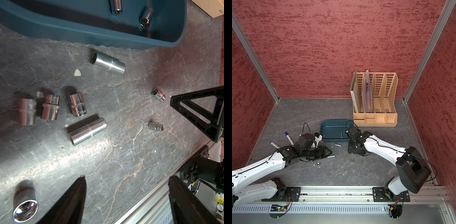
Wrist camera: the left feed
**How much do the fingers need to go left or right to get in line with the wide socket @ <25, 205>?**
Left: 0.10 meters

